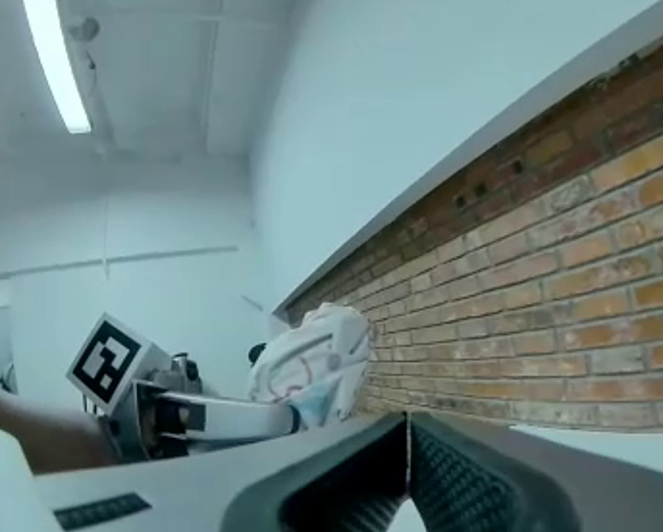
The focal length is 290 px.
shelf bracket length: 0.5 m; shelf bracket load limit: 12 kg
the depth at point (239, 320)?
Approximately 2577 millimetres.

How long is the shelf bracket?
The shelf bracket is 0.5 m long.

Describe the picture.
A wide-angle view from a gripper shows its dark jaws in front of a pale room with a wall partly of exposed brick, a cube with a black-and-white marker, and a whitish plastic bag.

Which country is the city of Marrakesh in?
Marrakesh is in Morocco.

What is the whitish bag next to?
The whitish bag is next to the brick wall.

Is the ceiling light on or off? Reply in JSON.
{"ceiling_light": "on"}

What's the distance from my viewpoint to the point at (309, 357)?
The point at (309, 357) sits about 234 millimetres away.

